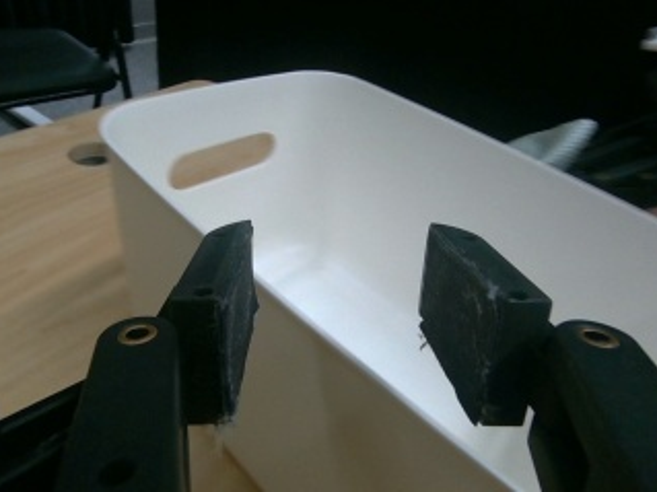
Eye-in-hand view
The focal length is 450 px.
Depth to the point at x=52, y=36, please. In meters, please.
1.07m
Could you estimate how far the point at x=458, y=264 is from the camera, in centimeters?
9cm
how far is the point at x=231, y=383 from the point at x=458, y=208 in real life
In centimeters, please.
24cm
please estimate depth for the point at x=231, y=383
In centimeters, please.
8cm
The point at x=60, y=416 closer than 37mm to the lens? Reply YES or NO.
NO
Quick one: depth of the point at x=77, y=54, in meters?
1.03m
